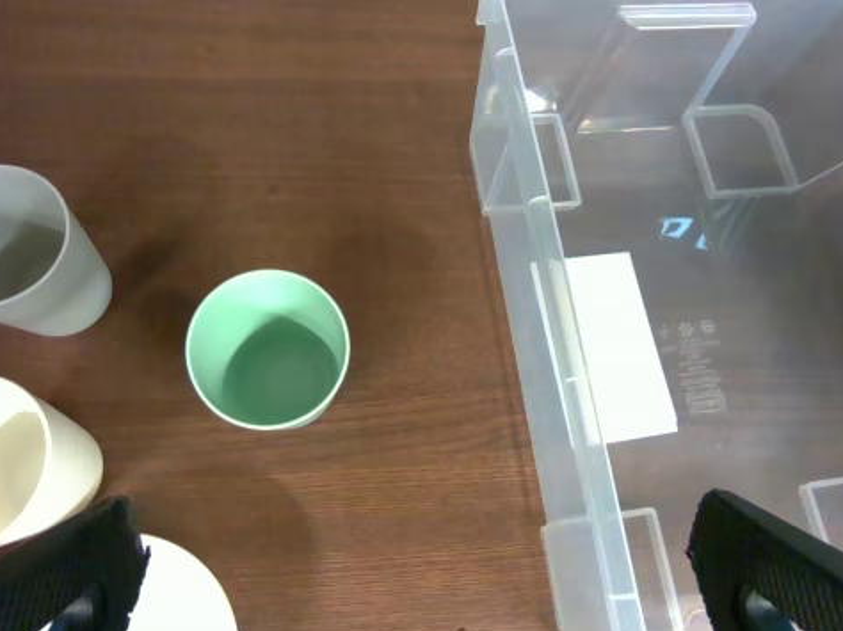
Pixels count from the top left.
Distance of the green cup from the gripper fingertips, in centimetres? Answer: ~26.6 centimetres.
